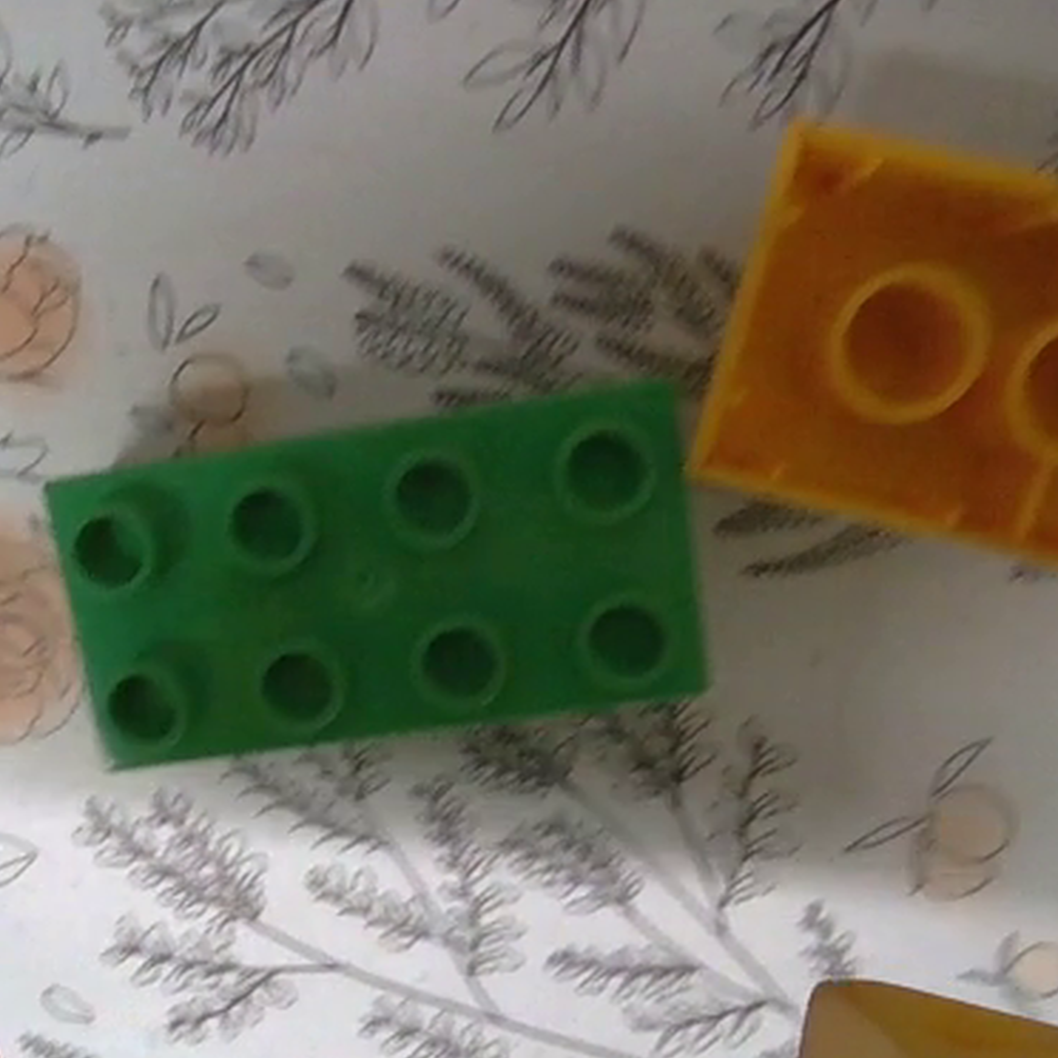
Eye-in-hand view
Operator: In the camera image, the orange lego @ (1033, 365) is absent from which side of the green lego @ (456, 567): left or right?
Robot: Left.
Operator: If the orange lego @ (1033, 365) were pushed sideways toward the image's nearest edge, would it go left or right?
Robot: Right.
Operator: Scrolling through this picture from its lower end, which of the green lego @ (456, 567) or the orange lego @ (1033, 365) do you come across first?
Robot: The green lego.
